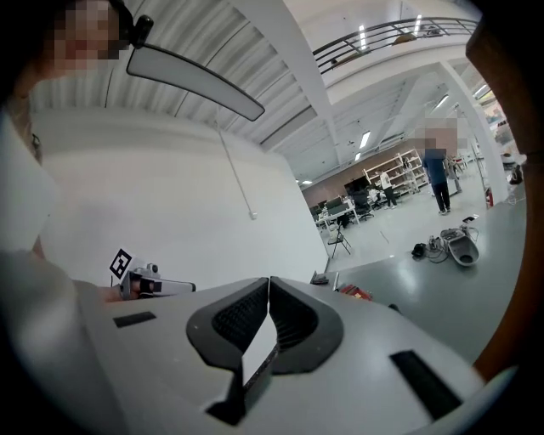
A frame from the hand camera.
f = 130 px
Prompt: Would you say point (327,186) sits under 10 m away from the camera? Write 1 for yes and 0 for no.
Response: 1

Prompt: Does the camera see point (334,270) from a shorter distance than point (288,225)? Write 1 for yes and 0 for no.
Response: 0

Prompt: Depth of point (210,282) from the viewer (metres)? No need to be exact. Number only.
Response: 0.8

